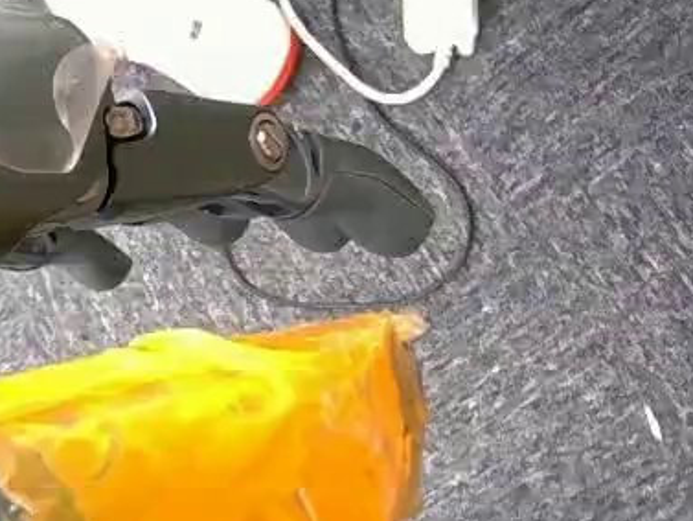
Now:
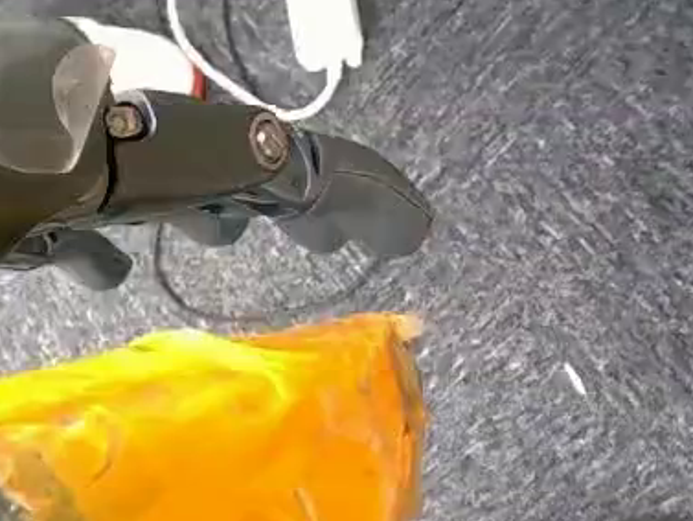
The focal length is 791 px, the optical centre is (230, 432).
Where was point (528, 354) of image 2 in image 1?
[606, 388]
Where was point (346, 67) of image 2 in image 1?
[455, 54]
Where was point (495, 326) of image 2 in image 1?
[575, 354]
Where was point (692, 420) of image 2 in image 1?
out of view
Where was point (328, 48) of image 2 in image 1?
[440, 31]
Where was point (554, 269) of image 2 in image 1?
[648, 303]
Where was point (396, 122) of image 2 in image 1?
[501, 121]
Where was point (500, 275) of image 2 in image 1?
[590, 301]
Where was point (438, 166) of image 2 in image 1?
[539, 175]
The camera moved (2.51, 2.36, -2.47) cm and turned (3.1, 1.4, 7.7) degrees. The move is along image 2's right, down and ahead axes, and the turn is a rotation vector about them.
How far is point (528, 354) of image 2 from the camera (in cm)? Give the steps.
Same point in image 1: (606, 388)
Lens distortion: small
Without the rotation = (606, 388) rotated by (-3.1, -1.4, -7.7) degrees = (575, 383)
Parallax in x = 575 − 528 = 47 px
Pixels from centre = 575 − 230 = 345 px
Depth = (focal length × move right − pixels from centre × move ahead) / parallax = (791 × 2.51 − 345 × (-2.47)) / 47 = (1985.41 − (-852.15)) / 47 = 2837.56 / 47 = 60.4 cm
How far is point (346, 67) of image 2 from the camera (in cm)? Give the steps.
Same point in image 1: (455, 54)
Lens distortion: small
Without the rotation = (455, 54) rotated by (-3.1, -1.4, -7.7) degrees = (381, 83)
Parallax in x = 381 − 346 = 35 px
Pixels from centre = 381 − 230 = 151 px
Depth = (focal length × move right − pixels from centre × move ahead) / parallax = (791 × 2.51 − 151 × (-2.47)) / 35 = (1985.41 − (-372.97)) / 35 = 2358.38 / 35 = 67.4 cm
